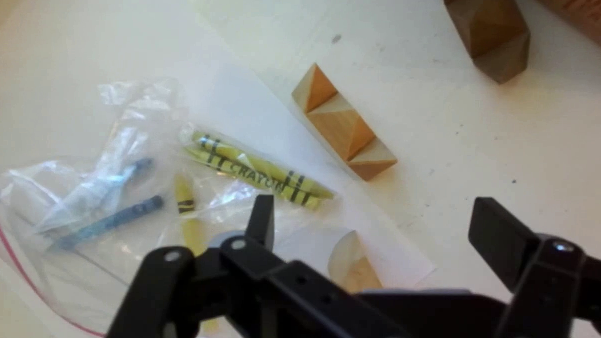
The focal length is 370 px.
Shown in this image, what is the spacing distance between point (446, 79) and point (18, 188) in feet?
0.873

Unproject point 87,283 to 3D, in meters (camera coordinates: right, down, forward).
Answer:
(-0.138, 0.074, 0.238)

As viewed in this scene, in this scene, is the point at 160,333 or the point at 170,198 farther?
the point at 170,198

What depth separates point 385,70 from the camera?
0.196 meters

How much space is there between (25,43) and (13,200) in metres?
0.099

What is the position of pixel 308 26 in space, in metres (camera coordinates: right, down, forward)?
(0.004, -0.077, 0.200)

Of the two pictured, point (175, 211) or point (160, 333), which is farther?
point (175, 211)

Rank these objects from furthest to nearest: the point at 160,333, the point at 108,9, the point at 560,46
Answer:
the point at 108,9, the point at 560,46, the point at 160,333

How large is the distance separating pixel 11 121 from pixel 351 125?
8.44 inches

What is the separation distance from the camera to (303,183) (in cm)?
19.8

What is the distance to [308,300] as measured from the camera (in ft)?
0.275

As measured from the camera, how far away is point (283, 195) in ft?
0.670

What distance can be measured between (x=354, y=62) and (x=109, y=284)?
204 mm

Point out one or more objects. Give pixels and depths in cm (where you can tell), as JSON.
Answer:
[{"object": "white paper sheet", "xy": [394, 243], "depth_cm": 20.4}, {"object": "clear zip bag", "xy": [144, 113]}, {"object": "faceted wooden block", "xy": [344, 126], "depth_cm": 18.1}]

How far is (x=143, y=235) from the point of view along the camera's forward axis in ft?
0.747

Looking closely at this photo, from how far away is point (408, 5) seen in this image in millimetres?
191

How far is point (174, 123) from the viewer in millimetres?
216

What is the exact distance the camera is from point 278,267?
97 mm
